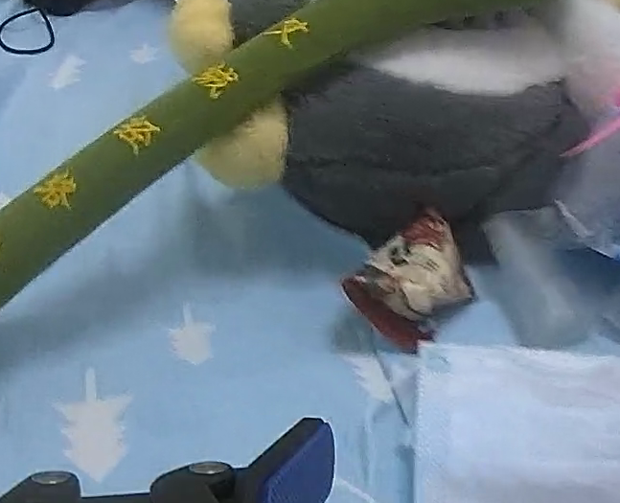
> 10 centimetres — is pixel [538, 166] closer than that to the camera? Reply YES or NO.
NO.
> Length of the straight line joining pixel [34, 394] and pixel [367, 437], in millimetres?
126 millimetres.
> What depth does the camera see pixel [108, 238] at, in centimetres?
32.5 centimetres.
